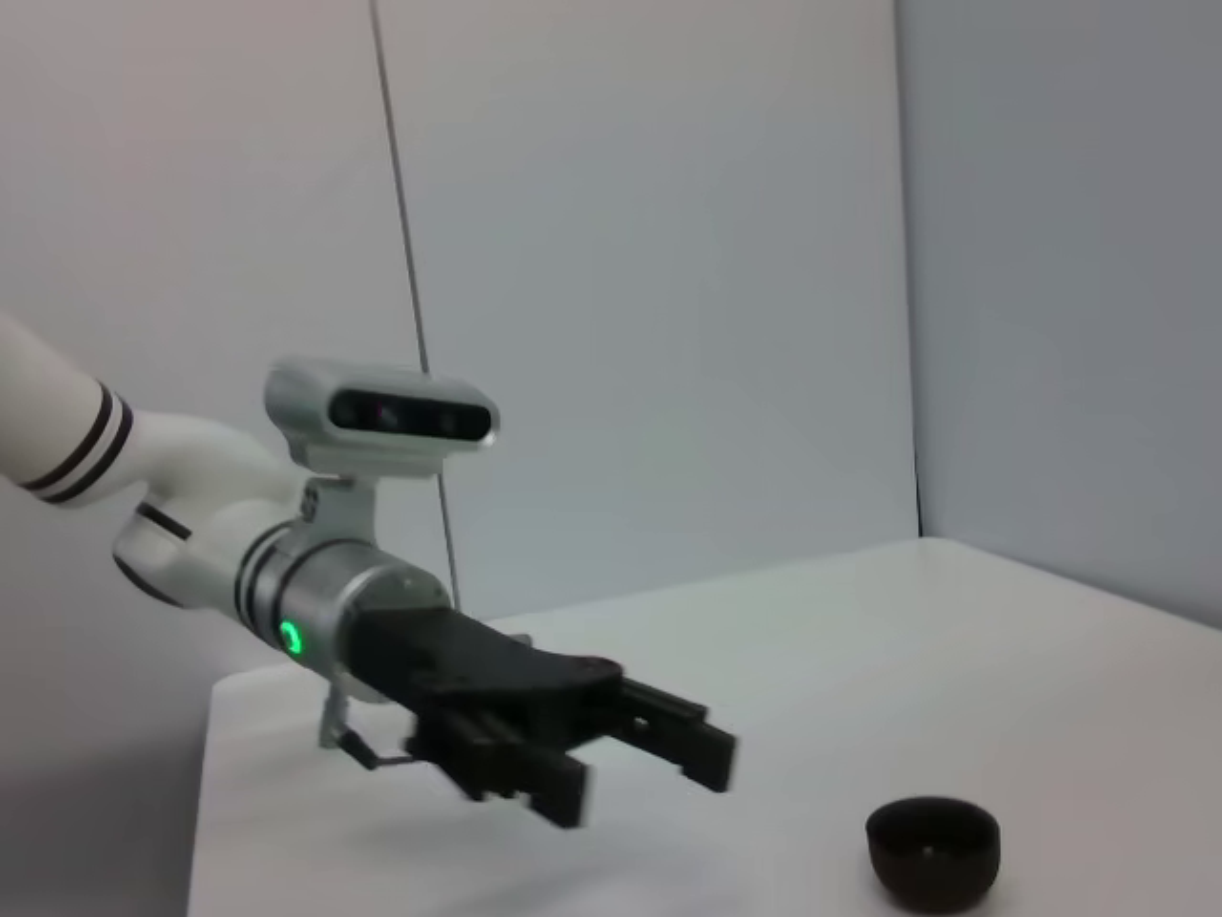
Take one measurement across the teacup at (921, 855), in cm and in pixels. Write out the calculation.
True size ≈ 4.8 cm
Endpoints: (869, 855), (999, 855)
Size in pixels = 999 - 869 = 130 px
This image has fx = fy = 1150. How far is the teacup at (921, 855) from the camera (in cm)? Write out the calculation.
Distance = focal length * true size / size in pixels = 1150 * 4.8 / 130 = 42.5 cm
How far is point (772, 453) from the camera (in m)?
0.929
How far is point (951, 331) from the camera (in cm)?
90.9
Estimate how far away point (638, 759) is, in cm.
61.1
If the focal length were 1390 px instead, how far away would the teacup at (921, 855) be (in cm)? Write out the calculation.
Distance = focal length * true size / size in pixels = 1390 * 4.8 / 130 = 51.3 cm
